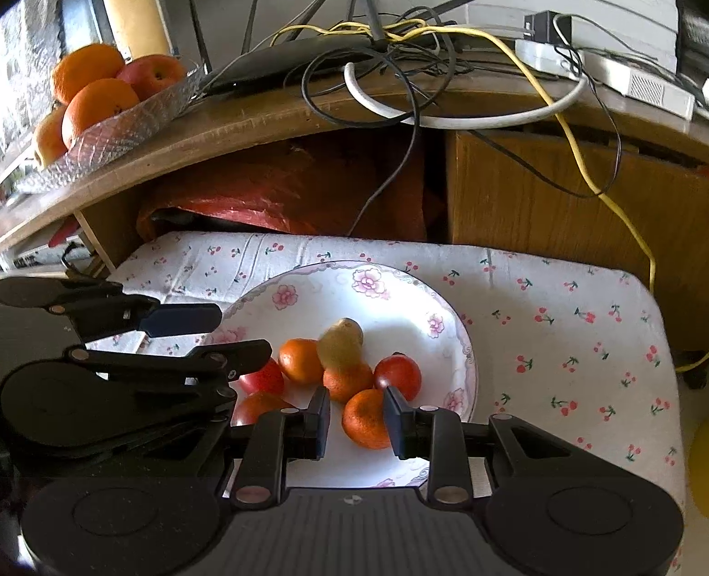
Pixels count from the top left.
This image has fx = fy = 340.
> Relative to the camera, is point column 601, row 252 nearer than point column 239, row 190?
A: No
B: Yes
B
> how far away is point column 449, row 456 from the camera in this shot
A: 118 millimetres
B: 68 millimetres
B
> Camera distance of point column 158, row 86?
A: 254 millimetres
B: 143 millimetres
A
> i need the depth for point column 628, row 387
A: 171 millimetres
B: 282 millimetres
A
> Checking: how far is point column 543, row 351 from my camera right now?
A: 458 millimetres
B: 309 millimetres
C: 208 millimetres
C
